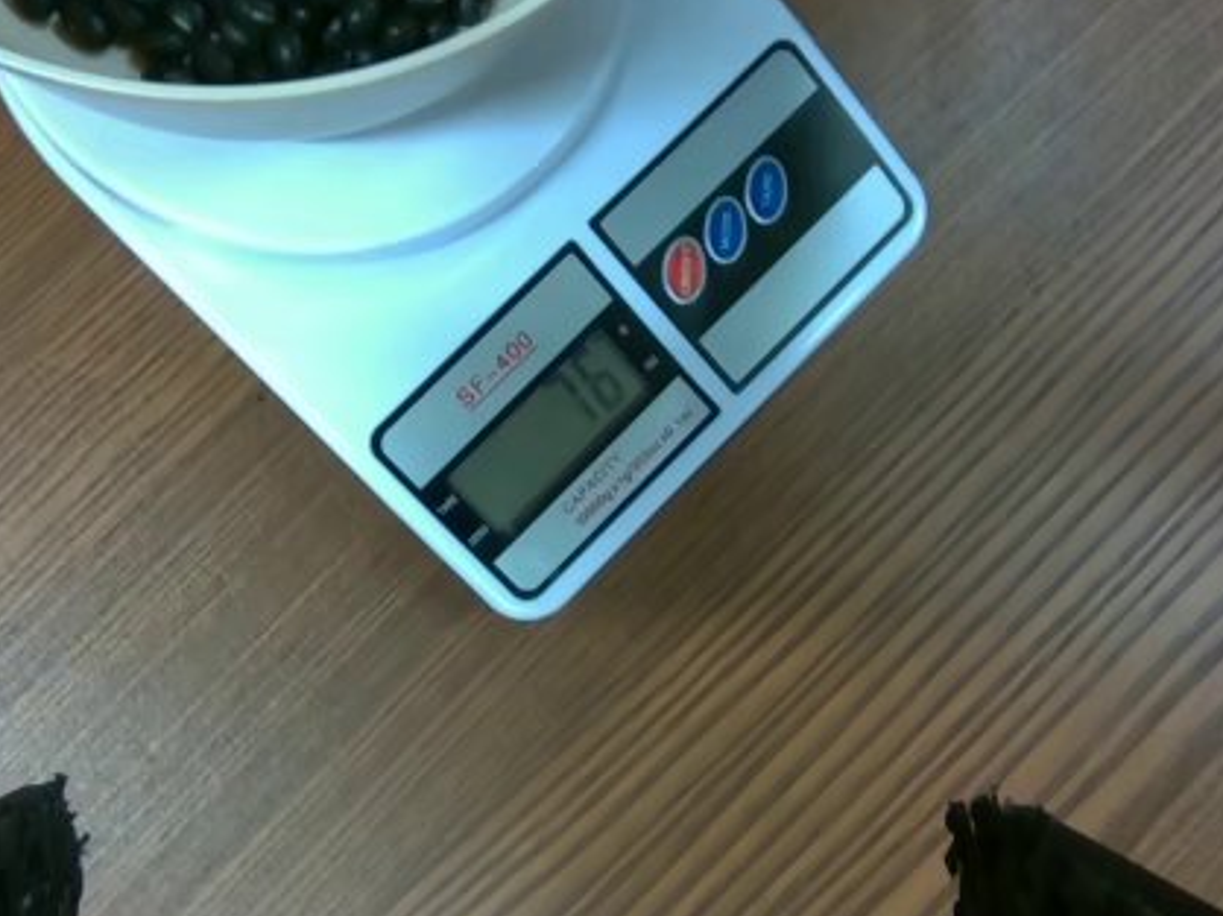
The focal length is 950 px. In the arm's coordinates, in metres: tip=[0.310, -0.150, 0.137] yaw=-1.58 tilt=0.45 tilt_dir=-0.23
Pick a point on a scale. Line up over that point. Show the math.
Scale: at (522, 282)
Where the gripper would land: (475, 629)
Error right in the picture ≈ 0.010 m
Error up in the picture ≈ 0.084 m
Picture right, in the arm's axes = (cos(yaw), sin(yaw)) = (cos(-1.58), sin(-1.58)) = (-0.009, -1.000)
Picture up, in the arm's axes = (-sin(yaw), cos(yaw)) = (1.000, -0.009)
Move = error right × picture right + error up × picture up = 0.010 × (-0.009, -1.000) + 0.084 × (1.000, -0.009) = (0.084, -0.011) m
Goal = tip + move = (0.310, -0.150) + (0.084, -0.011) = (0.394, -0.161) m
Length of the move = √(0.084² + (-0.011)²) = 0.085 m
Lined up before moving (within 0.02 m)? 0.085 ≥ 0.02, so no
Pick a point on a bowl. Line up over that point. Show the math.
Bowl: at (326, 106)
Where the gripper would land: (475, 629)
Error right in the picture ≈ -0.026 m
Error up in the picture ≈ 0.093 m
Picture right, in the arm's axes = (cos(yaw), sin(yaw)) = (cos(-1.58), sin(-1.58)) = (-0.009, -1.000)
Picture up, in the arm's axes = (-sin(yaw), cos(yaw)) = (1.000, -0.009)
Move = error right × picture right + error up × picture up = -0.026 × (-0.009, -1.000) + 0.093 × (1.000, -0.009) = (0.093, 0.025) m
Goal = tip + move = (0.310, -0.150) + (0.093, 0.025) = (0.403, -0.125) m
Length of the move = √(0.093² + 0.025²) = 0.096 m
Lined up before moving (within 0.02 m)? 0.096 ≥ 0.02, so no
